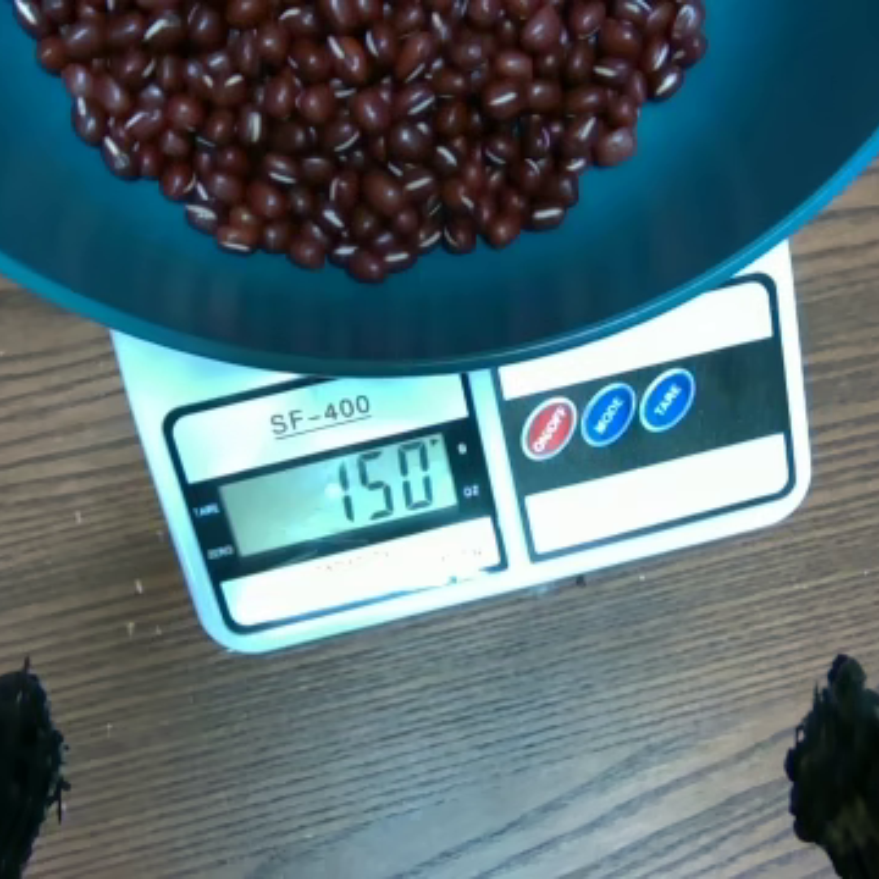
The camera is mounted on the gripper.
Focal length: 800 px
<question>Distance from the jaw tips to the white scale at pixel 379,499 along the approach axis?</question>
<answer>Roughly 8.9 centimetres</answer>
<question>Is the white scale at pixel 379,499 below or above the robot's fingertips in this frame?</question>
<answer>Above</answer>
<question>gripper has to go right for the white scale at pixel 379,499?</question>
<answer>No</answer>
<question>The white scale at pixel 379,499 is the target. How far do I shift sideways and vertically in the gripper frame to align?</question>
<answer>Left by 1.5 centimetres and down by 2.1 centimetres</answer>
